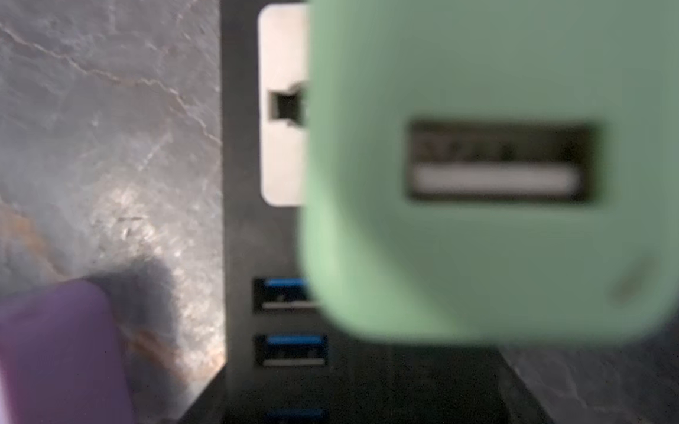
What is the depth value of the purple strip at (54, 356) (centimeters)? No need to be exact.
About 10cm.
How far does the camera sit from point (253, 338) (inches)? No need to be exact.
Maybe 3in.
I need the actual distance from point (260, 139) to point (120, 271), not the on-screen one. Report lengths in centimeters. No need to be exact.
Roughly 7cm in a straight line.
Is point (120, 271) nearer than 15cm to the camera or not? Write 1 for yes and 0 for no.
1
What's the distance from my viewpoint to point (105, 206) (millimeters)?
Roughly 112mm from the viewpoint.
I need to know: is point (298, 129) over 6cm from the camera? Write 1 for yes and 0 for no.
1
